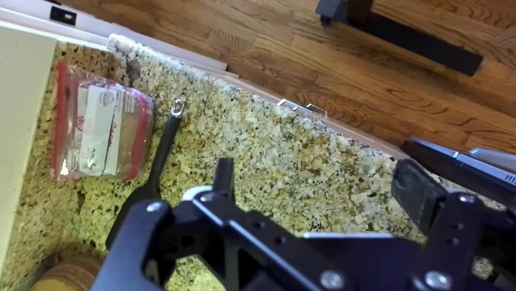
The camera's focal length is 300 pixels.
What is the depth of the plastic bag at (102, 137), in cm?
53.8
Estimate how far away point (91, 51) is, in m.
0.53
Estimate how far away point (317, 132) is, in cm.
49.1
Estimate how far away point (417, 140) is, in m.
1.17
